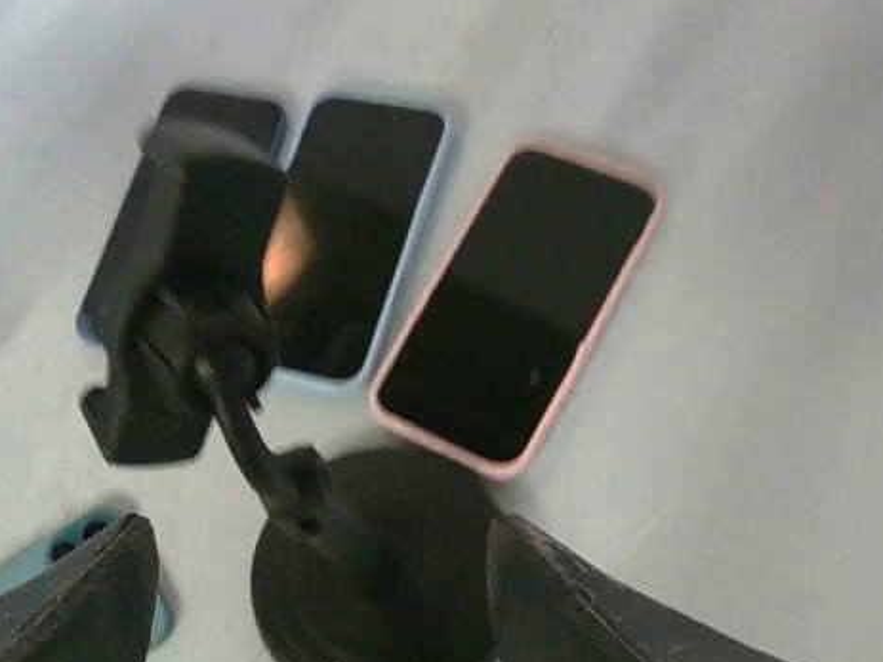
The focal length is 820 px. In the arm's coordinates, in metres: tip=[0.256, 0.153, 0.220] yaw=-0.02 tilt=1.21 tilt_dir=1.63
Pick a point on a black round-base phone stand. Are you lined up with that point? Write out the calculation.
Black round-base phone stand: at (403, 632)
Going straight down, the gripper lands at: (427, 618)
Offset right in the picture ≈ -0.010 m
Offset up in the picture ≈ -0.005 m
Picture right, in the arm's axes = (cos(yaw), sin(yaw)) = (cos(-0.02), sin(-0.02)) = (1.000, -0.020)
Picture up, in the arm's axes = (-sin(yaw), cos(yaw)) = (0.020, 1.000)
Move = offset right × picture right + offset up × picture up = -0.010 × (1.000, -0.020) + (-0.005) × (0.020, 1.000) = (-0.010, -0.005) m
Goal = tip + move = (0.256, 0.153) + (-0.010, -0.005) = (0.246, 0.148) m
Length of the move = √((-0.010)² + (-0.005)²) = 0.011 m
Lined up (within 0.02 m)? 0.011 < 0.02, so yes
